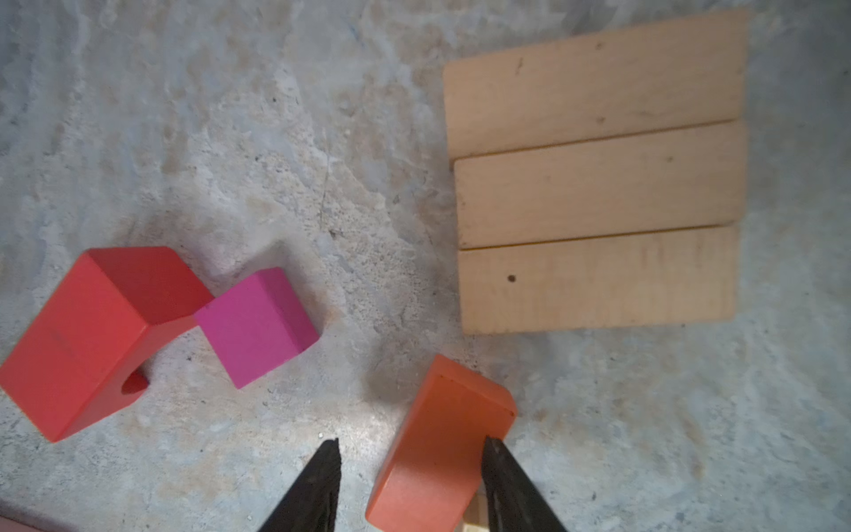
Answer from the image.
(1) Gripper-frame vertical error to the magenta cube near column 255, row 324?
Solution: 0.032 m up.
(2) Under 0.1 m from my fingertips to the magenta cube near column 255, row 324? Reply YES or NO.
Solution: YES.
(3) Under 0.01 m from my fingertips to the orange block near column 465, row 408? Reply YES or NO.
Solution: NO.
